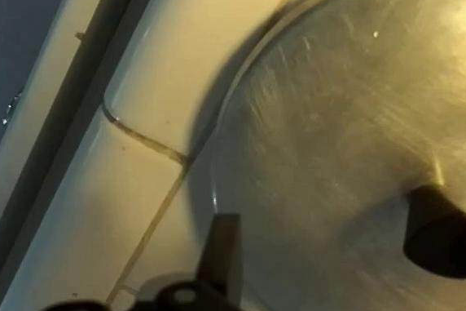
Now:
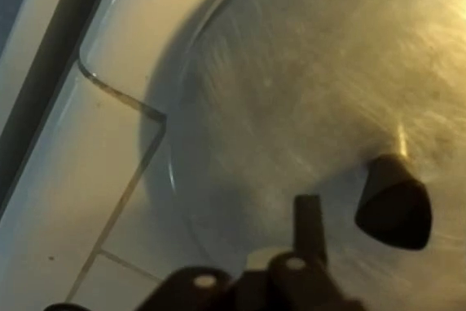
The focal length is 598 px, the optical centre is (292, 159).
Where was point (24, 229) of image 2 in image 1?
[49, 266]
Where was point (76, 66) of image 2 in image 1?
[101, 110]
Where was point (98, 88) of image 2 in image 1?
[123, 132]
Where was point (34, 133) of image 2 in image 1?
[54, 169]
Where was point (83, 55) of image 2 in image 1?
[108, 99]
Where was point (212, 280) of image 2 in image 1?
on the gripper
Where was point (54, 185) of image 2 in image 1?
[78, 224]
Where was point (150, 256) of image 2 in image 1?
hidden
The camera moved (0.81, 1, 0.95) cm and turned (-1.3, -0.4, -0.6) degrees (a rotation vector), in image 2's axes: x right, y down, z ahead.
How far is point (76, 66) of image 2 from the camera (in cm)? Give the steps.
Match in image 1: (101, 110)
Lens distortion: small
Without the rotation = (101, 110) rotated by (1.3, 0.4, 0.6) degrees = (106, 94)
Shift in x = 106 − 76 = 30 px
Pixels from centre = 106 − 292 = -186 px
Depth = (focal length × move right − pixels from centre × move ahead) ÷ shift = (598 × 0.81 − (-186) × 0.95) ÷ 30 = (484.38 − (-176.7)) ÷ 30 = 661.08 ÷ 30 = 22.0 cm
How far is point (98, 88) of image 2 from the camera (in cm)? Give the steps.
Match in image 1: (123, 132)
Lens distortion: small
Without the rotation = (123, 132) rotated by (1.3, 0.4, 0.6) degrees = (128, 117)
Shift in x = 128 − 98 = 30 px
Pixels from centre = 128 − 292 = -164 px
Depth = (focal length × move right − pixels from centre × move ahead) ÷ shift = (598 × 0.81 − (-164) × 0.95) ÷ 30 = (484.38 − (-155.8)) ÷ 30 = 640.18 ÷ 30 = 21.3 cm
